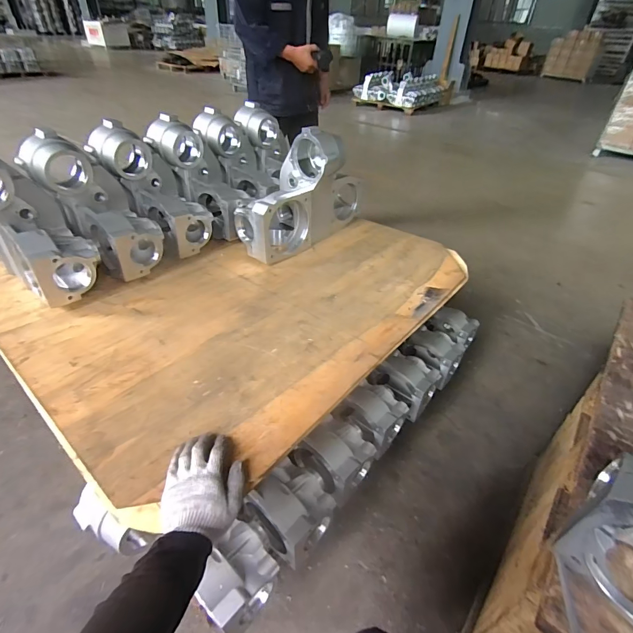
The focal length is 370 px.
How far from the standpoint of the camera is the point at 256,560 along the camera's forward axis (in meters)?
0.68

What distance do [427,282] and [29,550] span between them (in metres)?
1.20

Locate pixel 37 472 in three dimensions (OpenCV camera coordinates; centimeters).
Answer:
(-76.9, 42.9, 102.9)

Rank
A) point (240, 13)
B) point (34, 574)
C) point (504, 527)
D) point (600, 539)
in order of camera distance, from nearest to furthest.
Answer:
point (600, 539)
point (34, 574)
point (504, 527)
point (240, 13)

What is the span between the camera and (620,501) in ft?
1.33

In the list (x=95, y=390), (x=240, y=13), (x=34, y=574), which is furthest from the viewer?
(x=240, y=13)

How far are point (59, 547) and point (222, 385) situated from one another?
2.103 ft

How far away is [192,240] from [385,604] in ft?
3.42

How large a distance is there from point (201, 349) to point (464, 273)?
72.7 centimetres

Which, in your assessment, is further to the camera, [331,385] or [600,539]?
[331,385]

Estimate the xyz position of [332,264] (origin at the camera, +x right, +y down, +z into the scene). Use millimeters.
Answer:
(46, -153, 1099)

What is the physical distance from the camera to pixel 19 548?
90.0cm

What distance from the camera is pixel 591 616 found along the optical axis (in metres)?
0.46

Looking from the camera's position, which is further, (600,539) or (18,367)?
(18,367)

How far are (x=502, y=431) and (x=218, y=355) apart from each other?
1015 millimetres

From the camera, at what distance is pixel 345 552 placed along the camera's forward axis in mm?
935

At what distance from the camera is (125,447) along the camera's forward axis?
0.61m

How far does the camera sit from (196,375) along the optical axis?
73.6cm

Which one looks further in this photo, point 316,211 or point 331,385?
point 316,211

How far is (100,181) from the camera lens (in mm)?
931

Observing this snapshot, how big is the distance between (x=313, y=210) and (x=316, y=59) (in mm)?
921

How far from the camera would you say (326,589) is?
2.865 ft

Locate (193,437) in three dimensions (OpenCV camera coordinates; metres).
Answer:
(-0.204, 0.202, 0.622)
